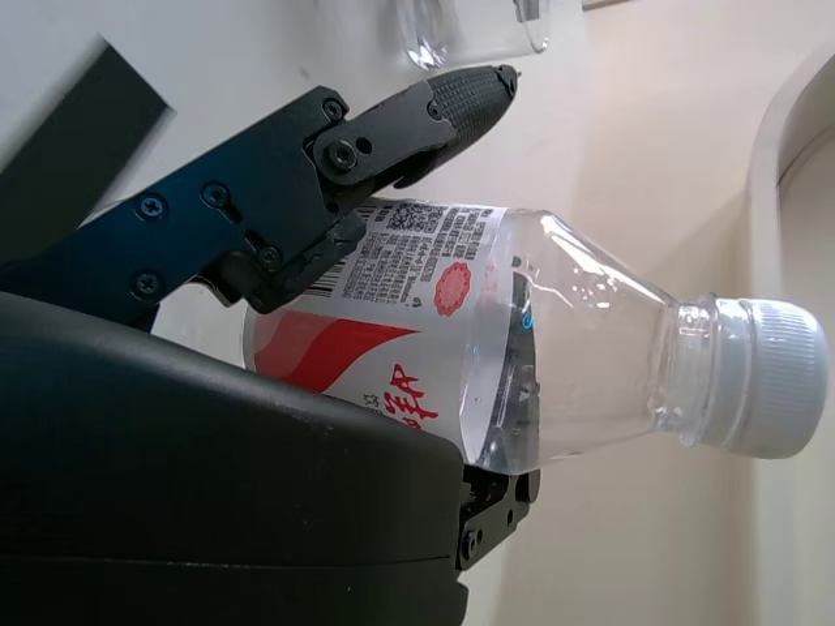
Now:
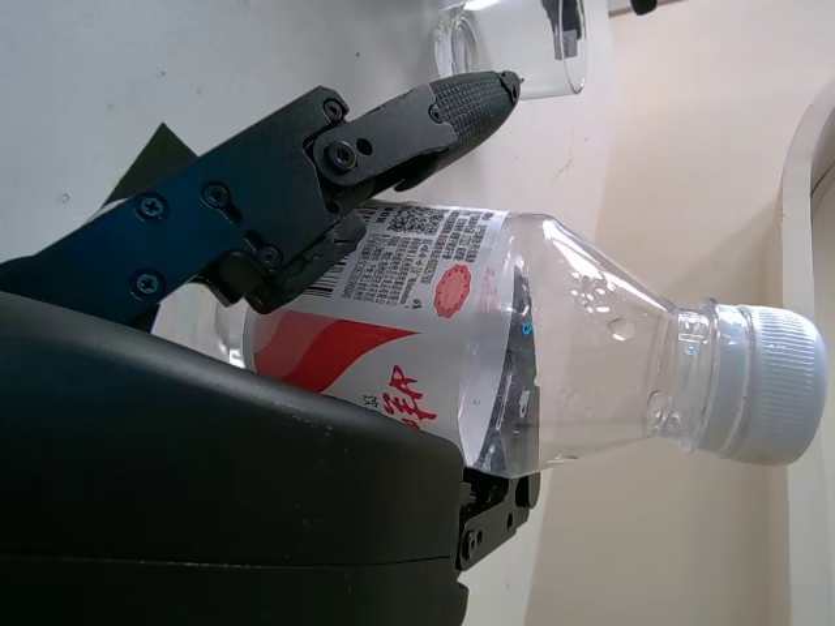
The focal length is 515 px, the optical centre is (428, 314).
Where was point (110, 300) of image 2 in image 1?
on the gripper
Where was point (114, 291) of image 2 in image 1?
on the gripper
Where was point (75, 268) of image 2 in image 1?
on the gripper
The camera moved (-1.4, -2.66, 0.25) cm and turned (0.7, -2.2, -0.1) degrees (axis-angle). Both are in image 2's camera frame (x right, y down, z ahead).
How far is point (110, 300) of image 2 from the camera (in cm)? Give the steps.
Same point in image 1: it moves with the camera, so can't triangulate
Depth by eye ≈ 6.6 cm
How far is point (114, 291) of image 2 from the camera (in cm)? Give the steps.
Same point in image 1: it moves with the camera, so can't triangulate
Depth by eye ≈ 6.6 cm
